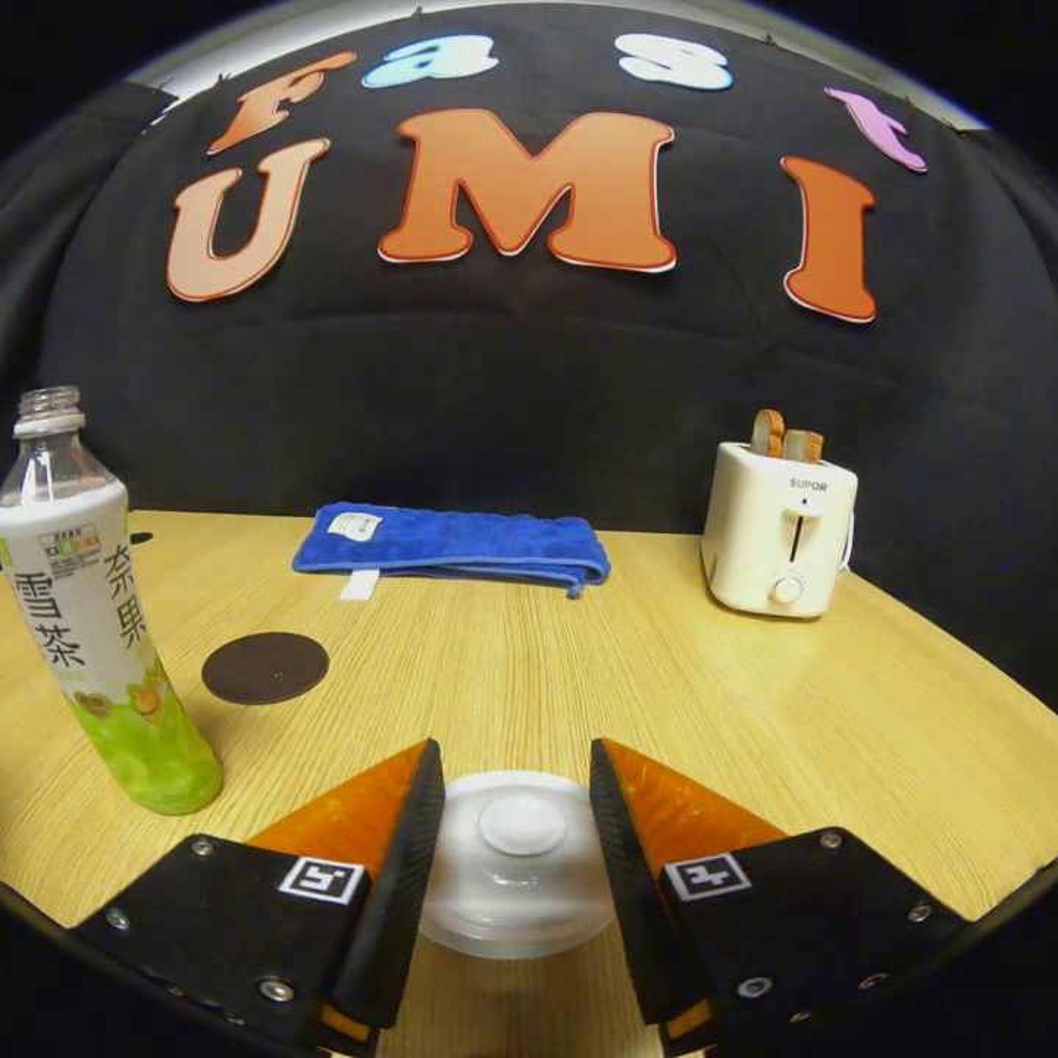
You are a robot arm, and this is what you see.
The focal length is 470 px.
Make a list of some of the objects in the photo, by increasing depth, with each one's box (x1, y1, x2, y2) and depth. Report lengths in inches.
- dark round coaster: [201, 632, 329, 705]; 11.4 in
- white toaster: [701, 442, 858, 617]; 14.9 in
- bread slice: [751, 409, 786, 457]; 17.4 in
- blue towel: [292, 503, 610, 598]; 19.6 in

